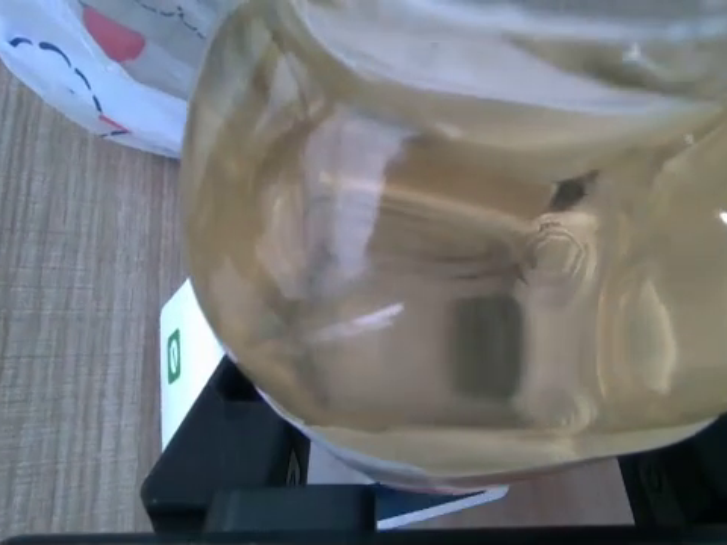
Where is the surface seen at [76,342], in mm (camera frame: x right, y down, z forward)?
(-103, 25, 186)

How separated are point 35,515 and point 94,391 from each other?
0.040 metres

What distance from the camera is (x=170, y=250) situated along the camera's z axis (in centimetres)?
21.5

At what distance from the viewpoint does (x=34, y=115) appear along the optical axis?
21.0 cm

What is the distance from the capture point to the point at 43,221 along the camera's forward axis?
0.644 ft

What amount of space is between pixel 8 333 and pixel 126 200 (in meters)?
0.067

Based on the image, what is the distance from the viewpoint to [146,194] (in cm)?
22.0

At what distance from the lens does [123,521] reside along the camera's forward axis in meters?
0.173

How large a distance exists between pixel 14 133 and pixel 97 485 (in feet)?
0.454

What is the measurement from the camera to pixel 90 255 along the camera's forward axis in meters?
0.200

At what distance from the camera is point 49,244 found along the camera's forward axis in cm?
19.4

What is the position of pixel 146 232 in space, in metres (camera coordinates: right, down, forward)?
(-0.090, -0.017, 0.213)

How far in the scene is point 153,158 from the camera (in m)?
0.227

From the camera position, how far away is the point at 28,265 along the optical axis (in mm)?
188

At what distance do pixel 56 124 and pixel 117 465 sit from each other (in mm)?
139

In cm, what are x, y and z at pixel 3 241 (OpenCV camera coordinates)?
(-12.9, -1.1, 18.8)

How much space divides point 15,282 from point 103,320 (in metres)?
0.031
